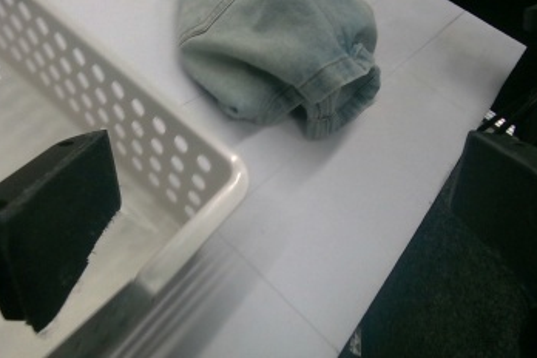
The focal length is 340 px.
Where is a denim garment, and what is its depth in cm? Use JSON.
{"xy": [278, 42], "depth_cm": 24.2}
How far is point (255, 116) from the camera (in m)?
0.263
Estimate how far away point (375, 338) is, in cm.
20.4
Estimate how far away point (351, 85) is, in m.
0.294
